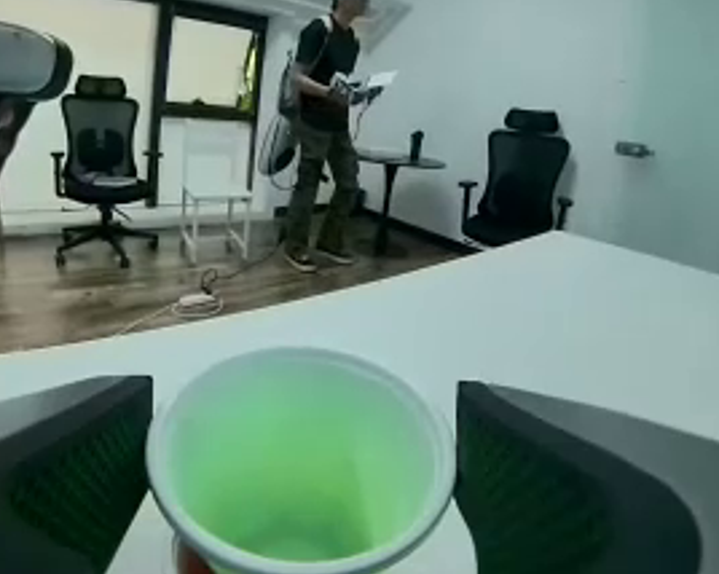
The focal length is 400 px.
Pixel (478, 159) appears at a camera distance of 3.09 meters.
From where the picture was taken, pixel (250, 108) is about 3.43 meters away.
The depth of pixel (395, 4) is 3.09 meters.
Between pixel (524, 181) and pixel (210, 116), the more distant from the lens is pixel (210, 116).
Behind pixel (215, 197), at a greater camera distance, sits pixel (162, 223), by 0.69 meters.
